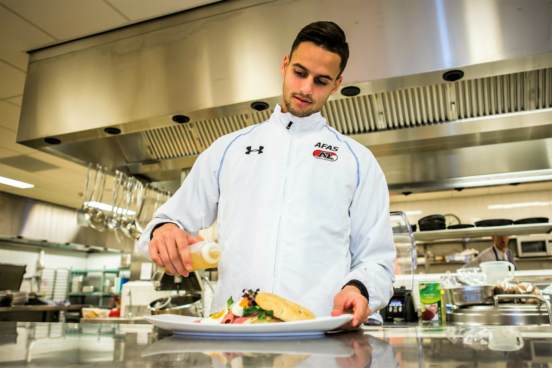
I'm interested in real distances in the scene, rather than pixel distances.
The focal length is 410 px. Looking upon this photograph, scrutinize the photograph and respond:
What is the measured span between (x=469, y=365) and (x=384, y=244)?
0.68m

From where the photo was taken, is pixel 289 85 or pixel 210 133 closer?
pixel 289 85

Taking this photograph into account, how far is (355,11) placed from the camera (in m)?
2.10

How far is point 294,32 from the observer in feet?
7.11

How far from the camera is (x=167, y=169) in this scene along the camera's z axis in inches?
118

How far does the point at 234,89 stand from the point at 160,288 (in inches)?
74.1

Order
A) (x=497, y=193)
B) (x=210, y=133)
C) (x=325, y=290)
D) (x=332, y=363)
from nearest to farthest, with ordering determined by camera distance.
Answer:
1. (x=332, y=363)
2. (x=325, y=290)
3. (x=210, y=133)
4. (x=497, y=193)

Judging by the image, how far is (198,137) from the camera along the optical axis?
275 cm

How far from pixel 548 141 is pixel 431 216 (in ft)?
4.58

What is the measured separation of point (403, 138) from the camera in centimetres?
241

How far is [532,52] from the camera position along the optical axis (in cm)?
180

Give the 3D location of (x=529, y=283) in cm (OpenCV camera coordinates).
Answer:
(138, 54, 225)

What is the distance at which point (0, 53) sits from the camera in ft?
9.50

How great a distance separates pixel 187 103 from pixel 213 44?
369mm

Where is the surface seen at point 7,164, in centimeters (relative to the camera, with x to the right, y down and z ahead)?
(-327, -24, 504)

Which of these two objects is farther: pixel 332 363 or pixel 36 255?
pixel 36 255

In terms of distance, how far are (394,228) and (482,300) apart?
764 millimetres

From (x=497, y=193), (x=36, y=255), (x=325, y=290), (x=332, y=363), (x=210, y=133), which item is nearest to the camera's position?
(x=332, y=363)

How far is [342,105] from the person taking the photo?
7.85ft

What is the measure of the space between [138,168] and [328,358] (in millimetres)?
2850

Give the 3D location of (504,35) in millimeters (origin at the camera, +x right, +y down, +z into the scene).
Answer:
(1017, -661, 1845)

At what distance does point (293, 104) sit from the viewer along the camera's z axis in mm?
1273
